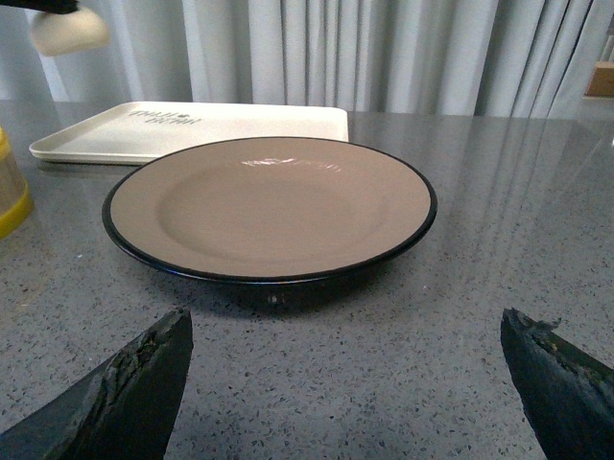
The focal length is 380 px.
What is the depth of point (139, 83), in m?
0.686
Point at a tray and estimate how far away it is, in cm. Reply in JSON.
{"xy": [135, 133], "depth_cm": 53.9}
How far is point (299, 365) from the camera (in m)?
0.197
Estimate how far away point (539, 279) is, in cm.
26.5
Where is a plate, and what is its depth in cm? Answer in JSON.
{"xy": [254, 210], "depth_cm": 30.7}
